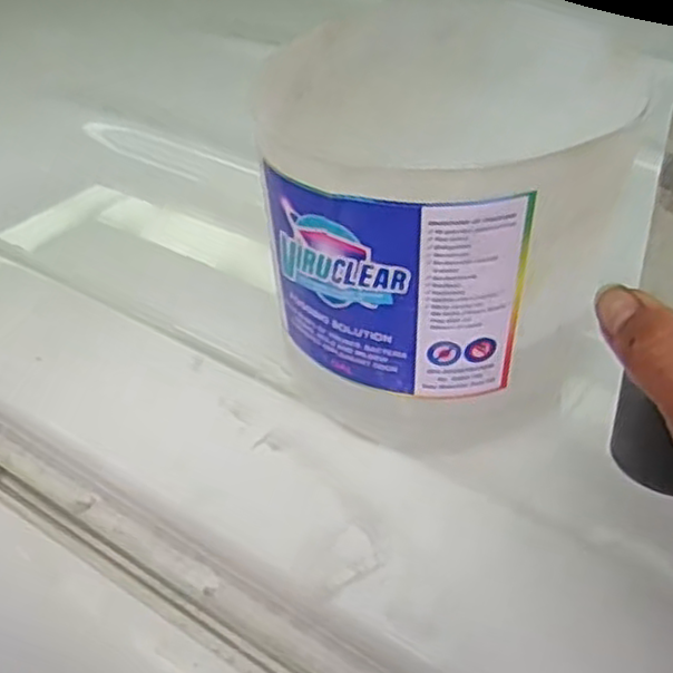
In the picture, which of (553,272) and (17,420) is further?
(17,420)

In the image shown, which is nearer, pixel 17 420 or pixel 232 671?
pixel 232 671

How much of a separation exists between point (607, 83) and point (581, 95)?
0.039ft

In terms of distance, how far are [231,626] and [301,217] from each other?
0.579 feet

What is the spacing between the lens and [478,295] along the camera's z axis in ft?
0.973

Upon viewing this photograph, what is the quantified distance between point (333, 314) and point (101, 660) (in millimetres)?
178

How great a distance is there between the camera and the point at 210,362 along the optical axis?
0.427m

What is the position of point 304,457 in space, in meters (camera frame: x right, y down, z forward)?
(-0.015, 0.058, 0.376)

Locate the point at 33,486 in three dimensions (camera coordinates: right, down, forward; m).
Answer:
(-0.152, 0.075, 0.393)

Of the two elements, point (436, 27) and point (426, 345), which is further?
point (436, 27)

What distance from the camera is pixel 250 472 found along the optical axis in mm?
371

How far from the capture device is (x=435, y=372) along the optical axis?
1.061 feet

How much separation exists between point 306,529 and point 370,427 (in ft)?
0.211

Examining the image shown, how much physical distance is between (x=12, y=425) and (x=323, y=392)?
0.561 feet

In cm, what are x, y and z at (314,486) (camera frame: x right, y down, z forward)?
(-1.0, 6.9, 36.4)

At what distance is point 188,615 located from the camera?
1.103ft

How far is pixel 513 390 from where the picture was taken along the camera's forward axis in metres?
0.375

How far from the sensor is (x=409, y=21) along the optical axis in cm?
35.7

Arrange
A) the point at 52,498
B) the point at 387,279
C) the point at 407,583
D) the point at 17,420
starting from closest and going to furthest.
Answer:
the point at 387,279, the point at 407,583, the point at 52,498, the point at 17,420

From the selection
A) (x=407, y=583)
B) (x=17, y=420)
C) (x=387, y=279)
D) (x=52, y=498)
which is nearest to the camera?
(x=387, y=279)

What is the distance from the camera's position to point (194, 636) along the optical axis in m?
0.326

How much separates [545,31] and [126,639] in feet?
1.053

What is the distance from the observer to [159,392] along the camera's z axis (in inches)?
16.42
